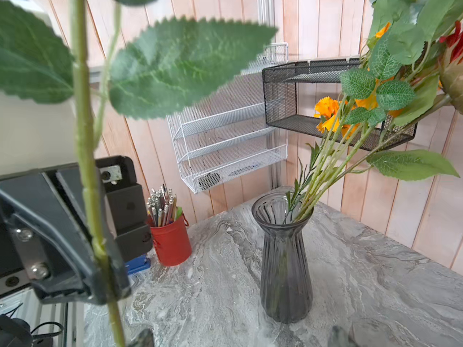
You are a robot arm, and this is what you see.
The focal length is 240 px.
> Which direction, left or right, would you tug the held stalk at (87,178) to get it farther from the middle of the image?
left
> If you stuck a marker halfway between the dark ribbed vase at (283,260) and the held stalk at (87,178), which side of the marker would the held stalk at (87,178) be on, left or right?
left
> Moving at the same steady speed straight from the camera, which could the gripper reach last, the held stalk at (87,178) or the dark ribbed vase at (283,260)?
the dark ribbed vase
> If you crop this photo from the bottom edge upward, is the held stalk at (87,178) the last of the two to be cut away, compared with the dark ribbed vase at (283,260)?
yes
